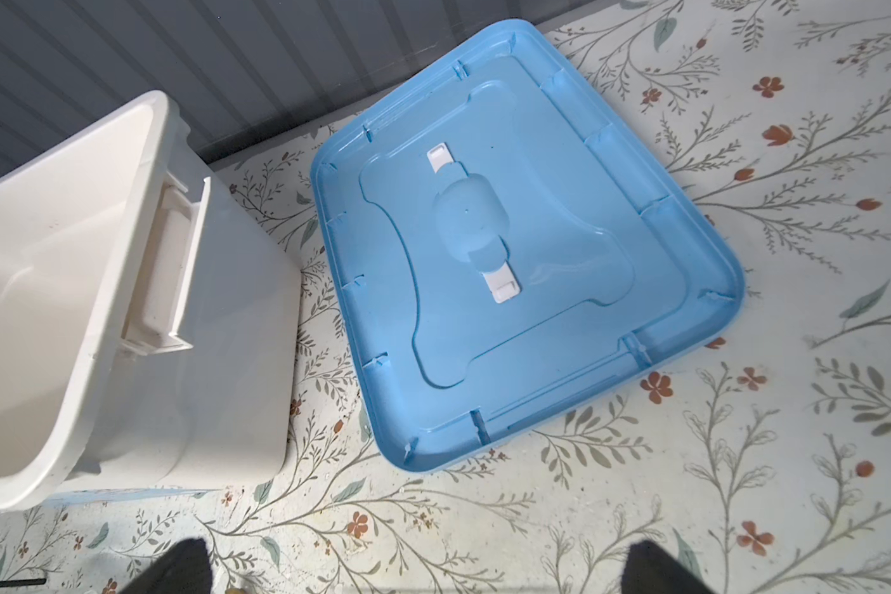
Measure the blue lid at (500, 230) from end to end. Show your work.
Actual span: about 25.2 cm
Endpoints: (340, 309), (653, 157)
Apparent span = sqrt((653 - 340)^2 + (309 - 157)^2) = 348 px
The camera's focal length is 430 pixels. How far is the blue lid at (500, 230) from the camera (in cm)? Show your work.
Depth = focal length * actual span / apparent span = 430 * 25.2 / 348 = 31.1 cm
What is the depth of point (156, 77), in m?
0.484
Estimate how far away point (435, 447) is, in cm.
28.8
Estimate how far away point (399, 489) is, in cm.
29.0
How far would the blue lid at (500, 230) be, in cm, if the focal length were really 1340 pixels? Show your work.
Depth = focal length * actual span / apparent span = 1340 * 25.2 / 348 = 97.0 cm
